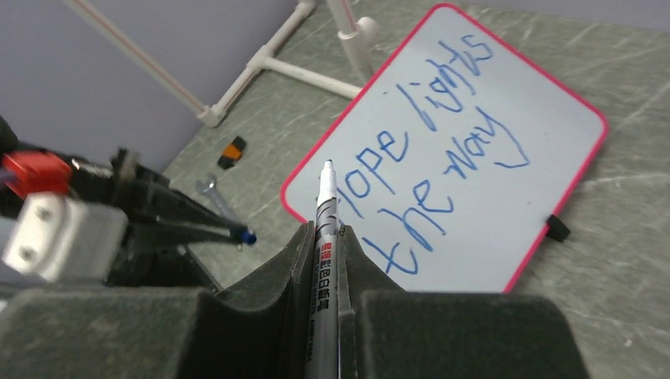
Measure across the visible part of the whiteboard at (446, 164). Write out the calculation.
Actual size: about 27.7 cm
Edge pixels: (357, 98), (543, 235)
Size in the image = sqrt((543 - 357)^2 + (235 - 98)^2) = 231 px
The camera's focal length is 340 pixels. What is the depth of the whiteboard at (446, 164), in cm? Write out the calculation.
Depth = focal length * actual size / size in the image = 340 * 27.7 / 231 = 40.8 cm
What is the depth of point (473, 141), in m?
0.421
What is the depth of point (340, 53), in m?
0.746
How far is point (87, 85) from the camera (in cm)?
64.3
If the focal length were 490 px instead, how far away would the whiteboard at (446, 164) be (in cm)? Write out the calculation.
Depth = focal length * actual size / size in the image = 490 * 27.7 / 231 = 58.8 cm
